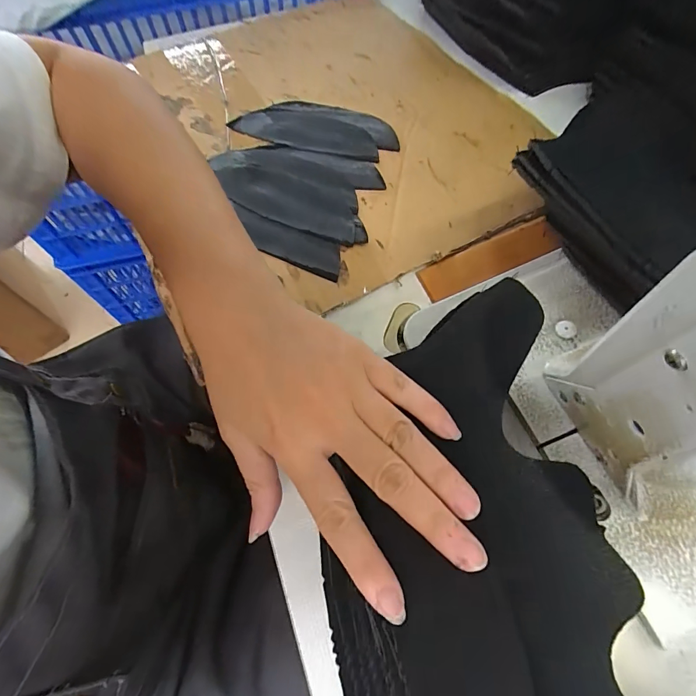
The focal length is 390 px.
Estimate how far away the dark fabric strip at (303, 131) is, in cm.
35.0
